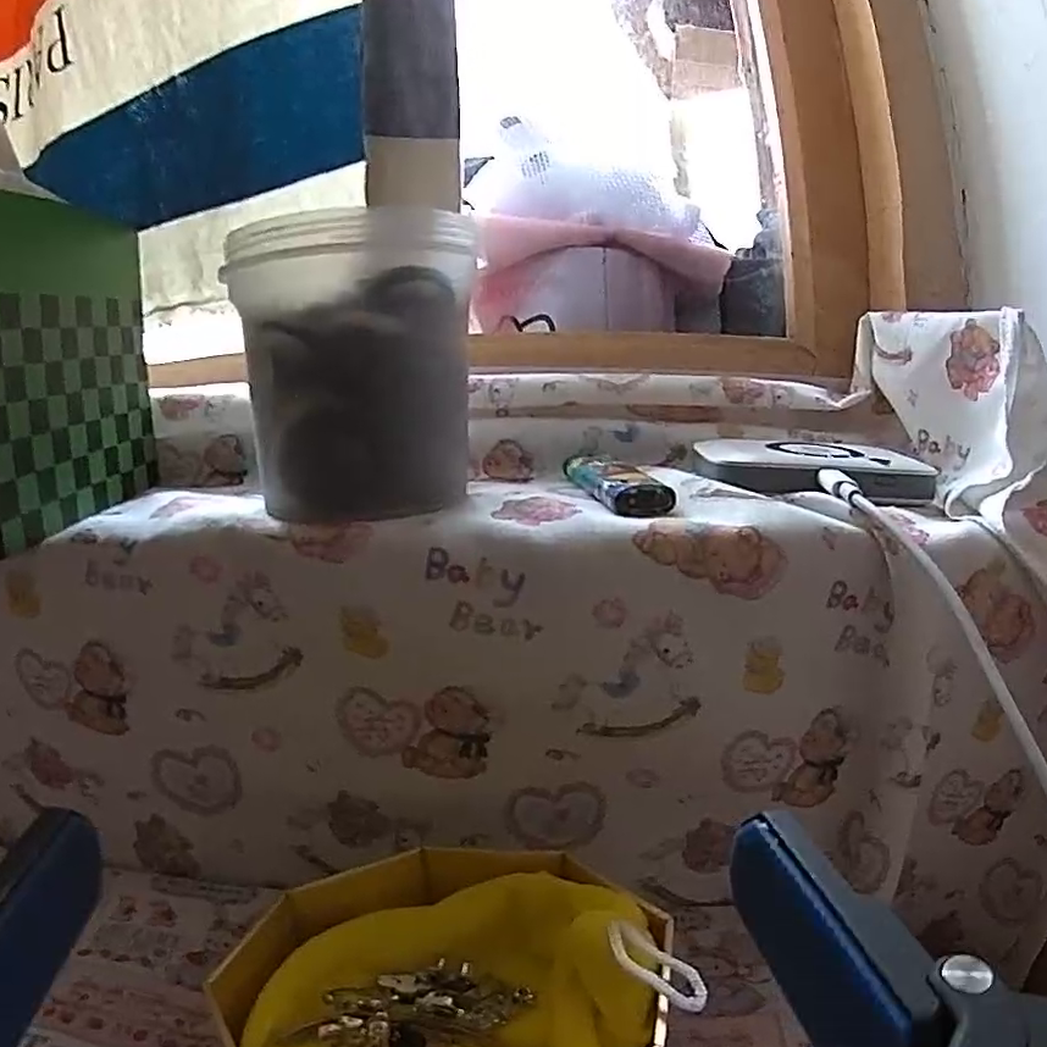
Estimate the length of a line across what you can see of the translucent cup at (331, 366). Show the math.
Actual span ≈ 7.6 cm
Opposite edges: (247, 371), (468, 358)
Span in the image = √((468 − 247)² + (371 − 358)²) = 221 px
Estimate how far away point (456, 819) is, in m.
0.26
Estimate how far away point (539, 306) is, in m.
0.39
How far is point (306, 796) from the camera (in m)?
0.26
